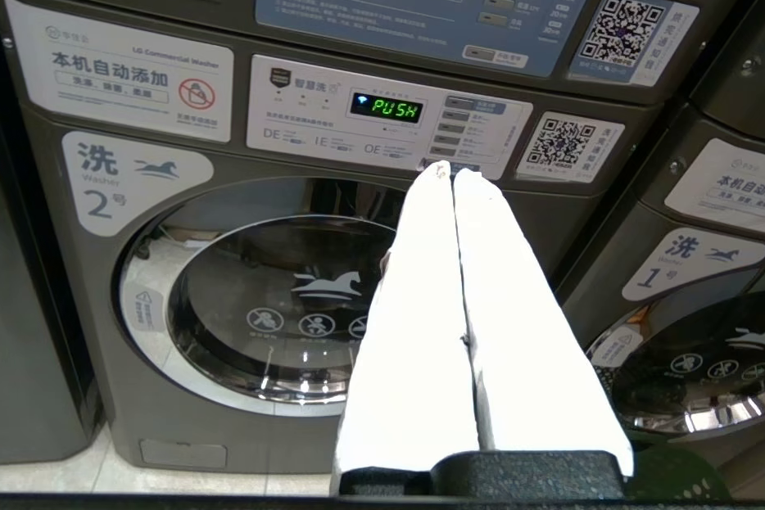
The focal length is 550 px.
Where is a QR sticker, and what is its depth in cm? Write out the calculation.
Location: (629, 17)
Opposite edges: (608, 62), (636, 1)
Size in pixels = √((636 - 608)² + (62 - 1)²) = 67 px
Real size ≈ 6.0 cm
Depth = focal length · real size / size in pixels = 550 · 6.0 / 67 = 49.3 cm
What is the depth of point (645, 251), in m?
0.725
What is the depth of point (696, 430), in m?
1.044
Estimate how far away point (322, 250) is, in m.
0.707
